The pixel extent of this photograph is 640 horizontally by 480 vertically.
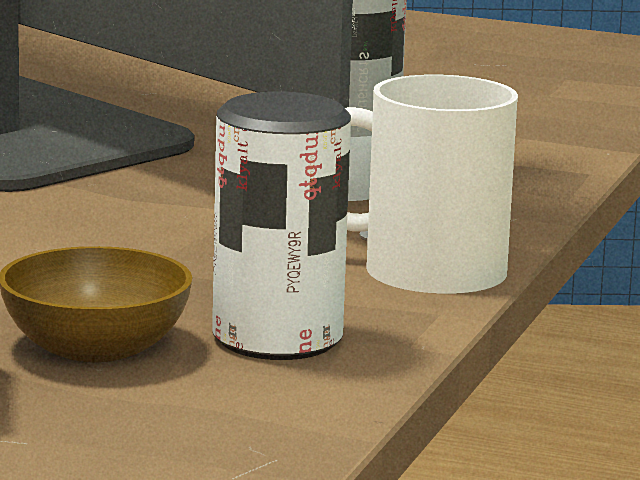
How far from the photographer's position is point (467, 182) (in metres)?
1.27

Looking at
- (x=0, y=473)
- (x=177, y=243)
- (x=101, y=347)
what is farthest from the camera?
(x=177, y=243)

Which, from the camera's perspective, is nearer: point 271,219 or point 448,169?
point 271,219

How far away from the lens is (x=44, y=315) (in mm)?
1148

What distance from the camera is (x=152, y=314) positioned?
1.16 metres

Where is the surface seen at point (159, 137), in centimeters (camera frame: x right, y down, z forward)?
(-10.2, -6.5, 153.1)

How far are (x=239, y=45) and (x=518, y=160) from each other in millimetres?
248

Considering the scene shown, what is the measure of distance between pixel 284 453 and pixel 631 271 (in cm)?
291.7

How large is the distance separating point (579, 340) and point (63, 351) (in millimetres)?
2690

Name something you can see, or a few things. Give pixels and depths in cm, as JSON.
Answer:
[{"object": "bowl", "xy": [95, 287], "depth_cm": 122.8}, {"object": "mug", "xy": [439, 182], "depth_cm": 127.3}]

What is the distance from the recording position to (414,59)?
179.3 centimetres

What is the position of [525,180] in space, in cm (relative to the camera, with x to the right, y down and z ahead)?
(12.8, -3.7, 150.0)

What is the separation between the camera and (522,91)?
1713 millimetres

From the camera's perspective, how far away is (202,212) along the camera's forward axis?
141.6 cm

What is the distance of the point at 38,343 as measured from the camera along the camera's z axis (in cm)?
117.0

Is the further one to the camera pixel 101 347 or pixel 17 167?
pixel 17 167

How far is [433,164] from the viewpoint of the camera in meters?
1.27

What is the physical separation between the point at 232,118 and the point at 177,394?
5.35 inches
